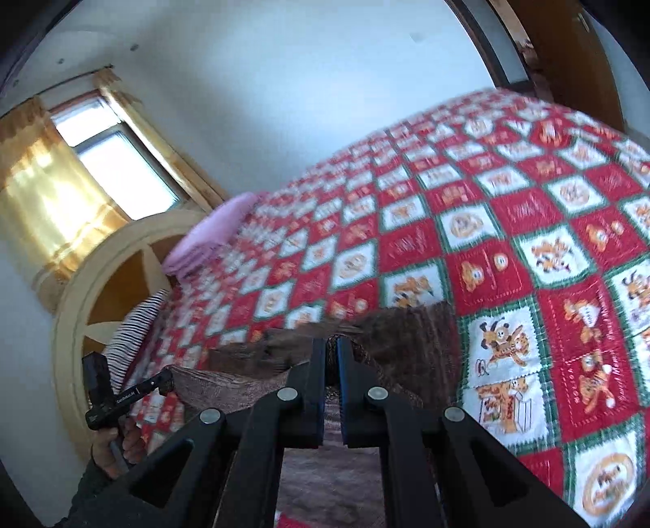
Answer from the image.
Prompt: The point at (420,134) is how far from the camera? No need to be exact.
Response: 68 cm

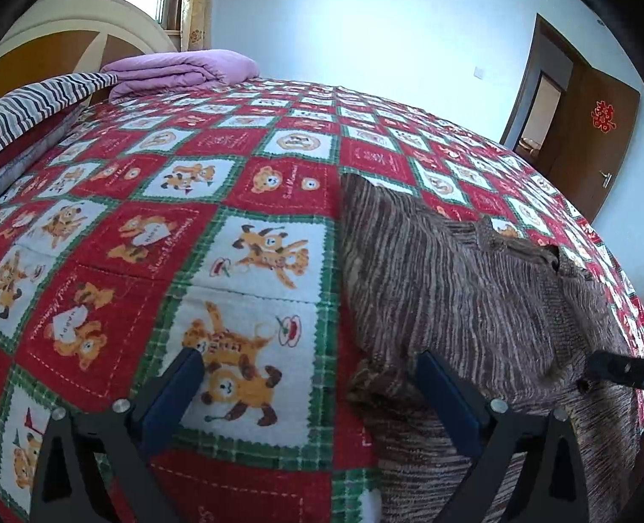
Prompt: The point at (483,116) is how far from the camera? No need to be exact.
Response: 162 cm

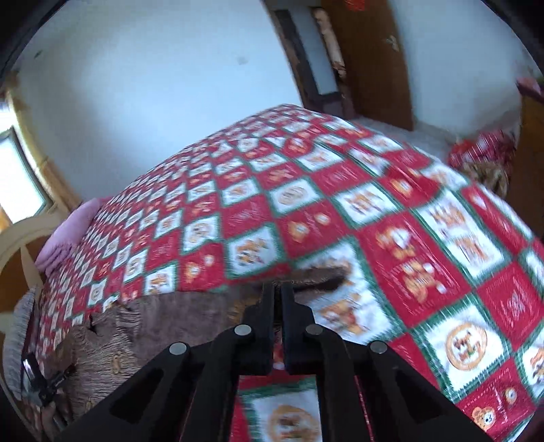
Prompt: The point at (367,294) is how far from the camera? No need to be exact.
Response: 20 cm

